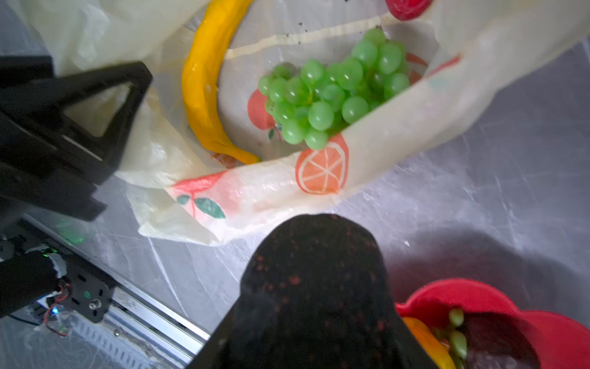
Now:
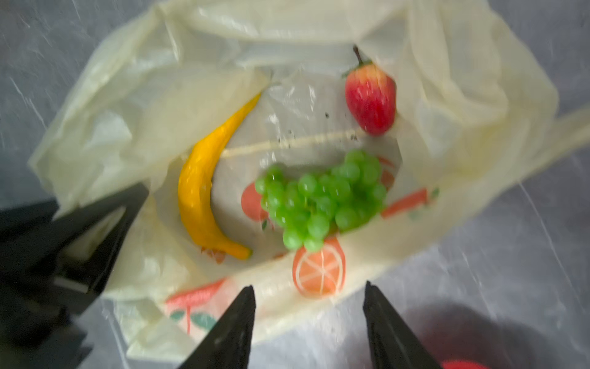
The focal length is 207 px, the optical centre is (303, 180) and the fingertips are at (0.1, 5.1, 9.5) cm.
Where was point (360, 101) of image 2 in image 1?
out of view
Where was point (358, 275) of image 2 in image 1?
[362, 168]
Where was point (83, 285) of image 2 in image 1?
[96, 155]
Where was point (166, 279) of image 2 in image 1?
[173, 166]
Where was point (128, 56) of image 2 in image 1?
out of view
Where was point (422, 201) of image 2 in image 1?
[450, 64]
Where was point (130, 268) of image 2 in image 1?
[141, 154]
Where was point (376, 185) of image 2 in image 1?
[397, 73]
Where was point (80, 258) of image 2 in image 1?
[90, 130]
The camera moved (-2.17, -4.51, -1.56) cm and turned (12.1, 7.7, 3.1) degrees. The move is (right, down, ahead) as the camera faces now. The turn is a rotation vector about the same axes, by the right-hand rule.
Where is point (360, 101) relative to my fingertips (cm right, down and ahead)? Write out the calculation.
Same point in image 1: out of view, so can't triangulate
Depth by eye ≈ 20.9 cm
Right of the camera ≈ 5.7 cm
Down from the camera ≈ -7.4 cm
Offset = (right, down, depth) − fingertips = (5.7, -7.4, 20.9) − (0.1, 5.1, 9.5) = (5.6, -12.5, 11.4) cm
Between the fingers? no
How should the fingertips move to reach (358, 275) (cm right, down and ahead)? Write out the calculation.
Same point in image 1: (362, 168)
Lens distortion: small, but non-square pixels can throw off triangulation
Depth by eye ≈ 15.4 cm
Right of the camera ≈ 4.1 cm
Down from the camera ≈ 6.6 cm
Offset = (right, down, depth) − fingertips = (4.1, 6.6, 15.4) − (0.1, 5.1, 9.5) = (4.0, 1.5, 5.9) cm
Between the fingers? no
